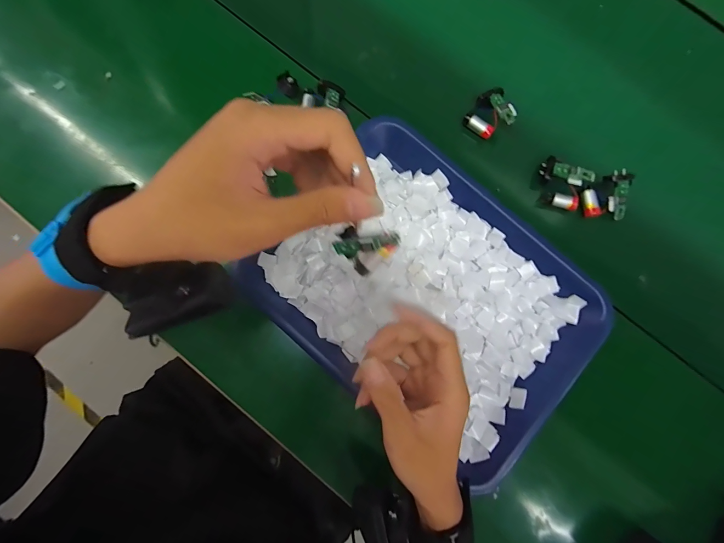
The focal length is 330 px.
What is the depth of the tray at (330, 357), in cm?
34.7
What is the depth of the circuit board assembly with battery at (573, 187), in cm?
38.6
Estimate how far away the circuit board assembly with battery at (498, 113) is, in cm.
39.1
